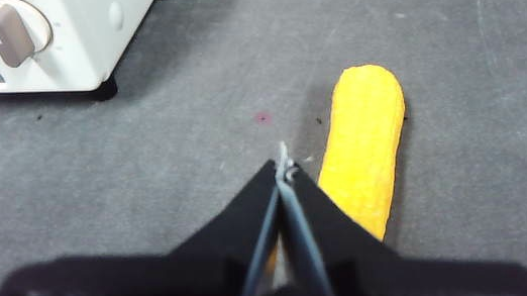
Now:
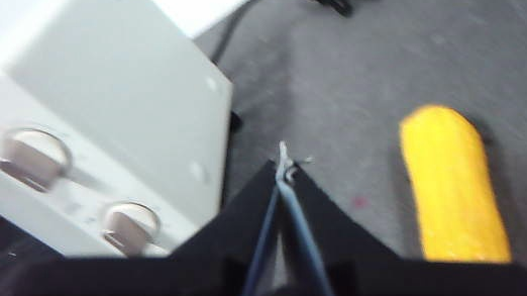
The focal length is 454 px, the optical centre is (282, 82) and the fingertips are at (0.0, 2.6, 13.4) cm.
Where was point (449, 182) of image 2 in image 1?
[368, 135]
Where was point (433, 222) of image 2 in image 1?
[338, 161]
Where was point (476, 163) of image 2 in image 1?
[395, 130]
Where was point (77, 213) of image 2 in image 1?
out of view
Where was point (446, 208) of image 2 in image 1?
[356, 155]
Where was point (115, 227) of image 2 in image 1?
[1, 20]
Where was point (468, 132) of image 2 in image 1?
[401, 103]
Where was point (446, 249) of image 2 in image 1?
[342, 188]
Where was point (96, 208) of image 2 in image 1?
out of view
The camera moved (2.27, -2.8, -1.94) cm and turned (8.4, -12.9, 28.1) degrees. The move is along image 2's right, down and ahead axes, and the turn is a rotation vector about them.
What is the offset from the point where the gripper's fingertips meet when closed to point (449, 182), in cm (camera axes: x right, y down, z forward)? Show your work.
In image 1: (368, 135)
Lens distortion: small
With the camera's turn undone = (368, 135) rotated by (-8.4, 12.9, -28.1) degrees = (514, 130)
Disparity in x = 514 - 449 = 65 px
Pixels from centre = 514 - 282 = 232 px
Depth = (focal length * move right - pixels from centre * move ahead) / disparity = (454 * 2.27 - 232 * (-1.94)) / 65 = (1030.58 - (-450.08)) / 65 = 1480.66 / 65 = 22.8 cm
Right of the camera = (x - centre x) * depth / focal length = (449 - 282) * 22.8 / 454 = 8.4 cm
Down from the camera = (y - centre y) * depth / focal length = (182 - 82) * 22.8 / 454 = 5.0 cm
Offset = (right, down, depth) - fingertips = (8.4, 5.0, 22.8) - (0.0, 2.6, 13.4) = (8.4, 2.4, 9.4) cm
Between the fingers? no
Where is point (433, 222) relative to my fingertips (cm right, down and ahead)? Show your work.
In image 1: (338, 161)
Lens distortion: small
With the camera's turn undone = (338, 161) rotated by (-8.4, 12.9, -28.1) degrees = (498, 171)
Disparity in x = 498 - 433 = 65 px
Pixels from centre = 498 - 282 = 216 px
Depth = (focal length * move right - pixels from centre * move ahead) / disparity = (454 * 2.27 - 216 * (-1.94)) / 65 = (1030.58 - (-419.04)) / 65 = 1449.62 / 65 = 22.3 cm
Right of the camera = (x - centre x) * depth / focal length = (433 - 282) * 22.3 / 454 = 7.4 cm
Down from the camera = (y - centre y) * depth / focal length = (222 - 82) * 22.3 / 454 = 6.9 cm
Offset = (right, down, depth) - fingertips = (7.4, 6.9, 22.3) - (0.0, 2.6, 13.4) = (7.4, 4.3, 8.9) cm
Between the fingers? no
